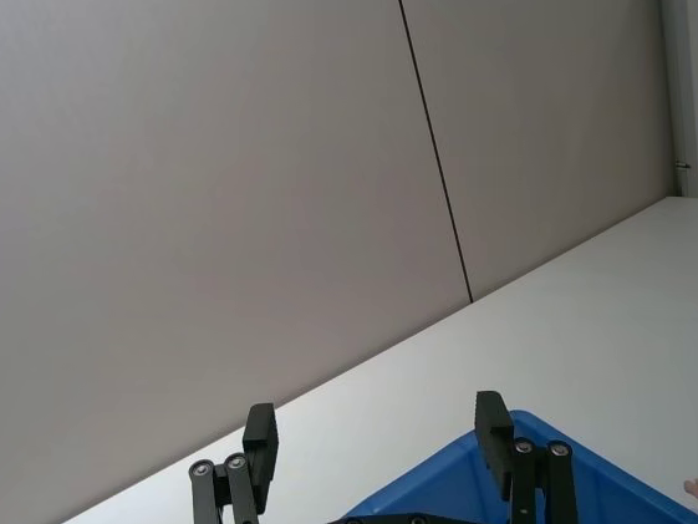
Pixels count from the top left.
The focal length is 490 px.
**Question:** Give the depth of the blue box at (596,471) relative to the camera.
**Answer:** 28.0 cm.

**Question:** What's the distance between the blue box at (596,471) and the surface at (360,392)?
**Answer:** 28.7 cm.

**Question:** distance camera the surface at (301,349)
**Answer:** 55.6 cm.

